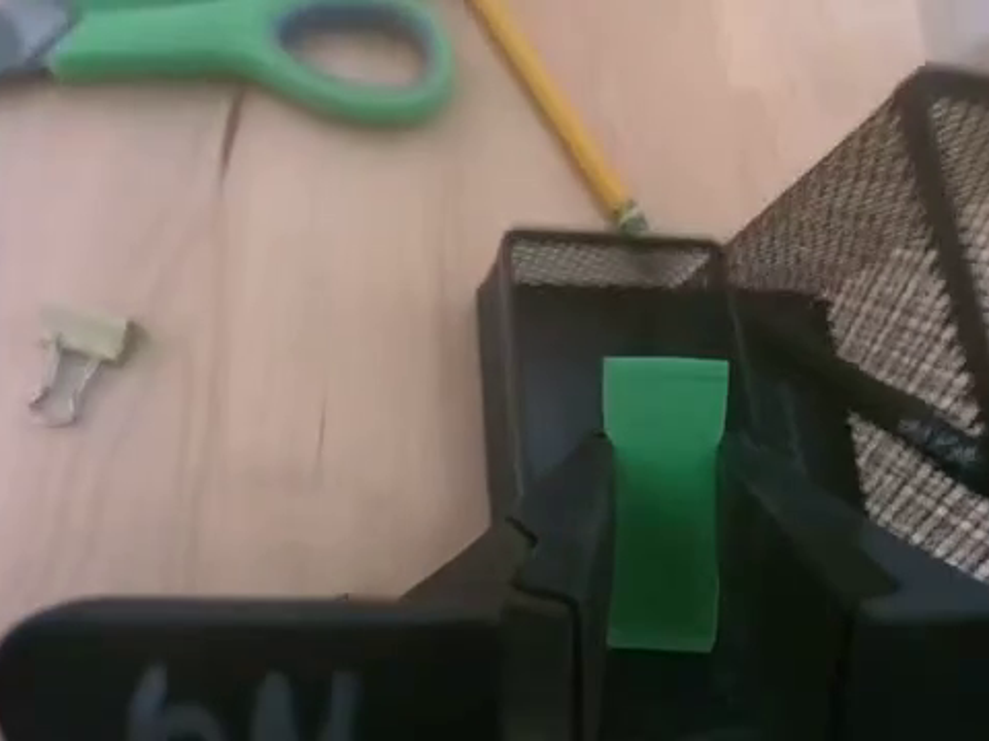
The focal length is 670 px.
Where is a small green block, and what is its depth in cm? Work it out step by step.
Pixel: (662, 501)
Opposite edges: (653, 649), (666, 357)
Size in pixels = sqrt((666 - 653)^2 + (649 - 357)^2) = 292 px
Real size ≈ 4.5 cm
Distance from the camera = focal length * real size / size in pixels = 670 * 4.5 / 292 = 10.3 cm
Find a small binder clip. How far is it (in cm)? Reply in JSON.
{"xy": [79, 359], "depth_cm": 13.7}
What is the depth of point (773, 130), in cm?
22.3
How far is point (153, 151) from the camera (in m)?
0.154
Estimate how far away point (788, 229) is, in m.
0.143
